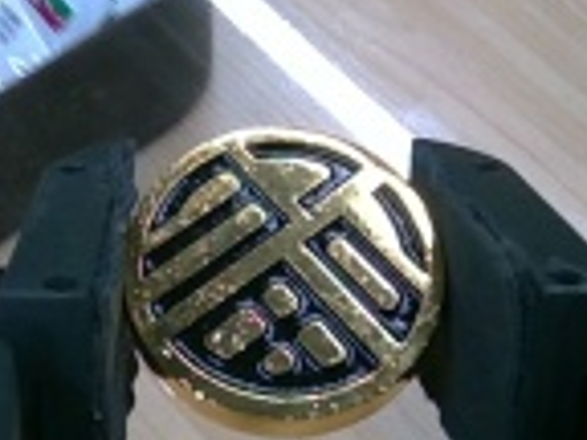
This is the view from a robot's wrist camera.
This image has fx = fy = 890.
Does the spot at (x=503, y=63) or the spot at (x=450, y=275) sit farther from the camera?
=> The spot at (x=503, y=63).
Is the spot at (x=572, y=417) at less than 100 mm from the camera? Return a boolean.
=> True
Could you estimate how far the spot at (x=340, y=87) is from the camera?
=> 289 mm.
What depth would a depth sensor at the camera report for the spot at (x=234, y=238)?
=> 90 mm.
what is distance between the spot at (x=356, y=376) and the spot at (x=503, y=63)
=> 232 mm.
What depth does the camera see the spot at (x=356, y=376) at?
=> 84 mm.
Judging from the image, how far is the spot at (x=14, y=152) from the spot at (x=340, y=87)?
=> 112 mm.
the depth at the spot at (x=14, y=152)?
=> 225 mm.
